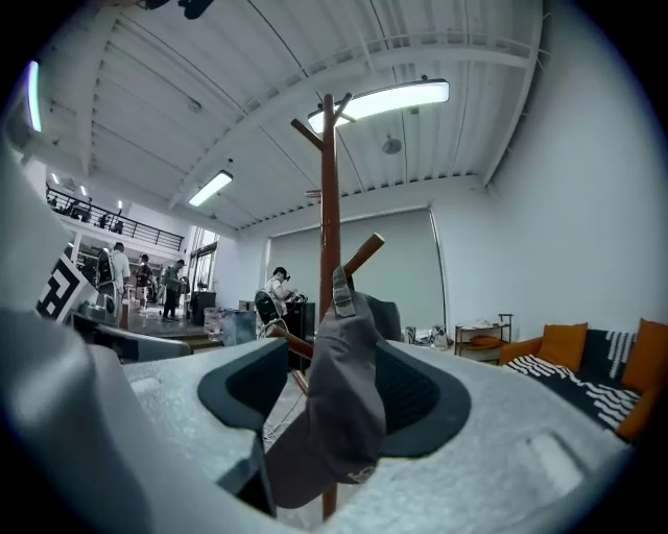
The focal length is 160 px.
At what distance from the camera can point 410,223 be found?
2392mm

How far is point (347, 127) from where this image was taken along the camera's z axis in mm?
1408

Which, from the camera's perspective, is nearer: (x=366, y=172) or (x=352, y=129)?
(x=352, y=129)

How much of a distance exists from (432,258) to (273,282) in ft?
7.891

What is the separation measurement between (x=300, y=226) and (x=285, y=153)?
1508 mm

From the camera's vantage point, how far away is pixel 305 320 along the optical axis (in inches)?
83.74

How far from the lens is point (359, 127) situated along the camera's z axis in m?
1.401

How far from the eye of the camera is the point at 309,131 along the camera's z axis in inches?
10.41

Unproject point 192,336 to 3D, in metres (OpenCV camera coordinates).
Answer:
(-2.916, 1.500, 2.476)

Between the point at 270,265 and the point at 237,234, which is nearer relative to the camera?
the point at 270,265

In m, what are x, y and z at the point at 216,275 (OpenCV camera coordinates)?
(-3.491, 0.343, 4.128)

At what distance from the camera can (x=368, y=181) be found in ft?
7.602

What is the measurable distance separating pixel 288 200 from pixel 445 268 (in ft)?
9.353

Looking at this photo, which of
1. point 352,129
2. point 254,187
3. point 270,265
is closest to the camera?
point 352,129

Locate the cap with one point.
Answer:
(339, 407)

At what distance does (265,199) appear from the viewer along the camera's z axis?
8.919 ft

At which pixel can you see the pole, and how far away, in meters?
(331, 209), 0.254 meters

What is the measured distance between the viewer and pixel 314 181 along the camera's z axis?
2317 millimetres

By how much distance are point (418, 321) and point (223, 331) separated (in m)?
3.684
